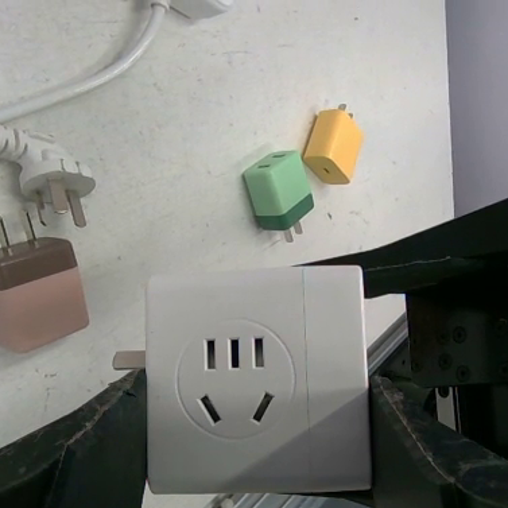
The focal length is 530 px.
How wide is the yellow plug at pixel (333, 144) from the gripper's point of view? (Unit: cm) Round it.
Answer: Around 4 cm, I'd say.
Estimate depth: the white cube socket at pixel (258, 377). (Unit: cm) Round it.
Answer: The camera is 13 cm from the white cube socket at pixel (258, 377).
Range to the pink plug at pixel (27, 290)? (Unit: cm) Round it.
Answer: Roughly 24 cm.
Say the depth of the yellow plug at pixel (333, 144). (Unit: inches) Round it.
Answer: 16 in or so.
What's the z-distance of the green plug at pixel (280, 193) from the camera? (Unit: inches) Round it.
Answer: Looks like 14 in.
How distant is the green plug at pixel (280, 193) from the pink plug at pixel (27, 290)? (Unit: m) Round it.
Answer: Just about 0.19 m.
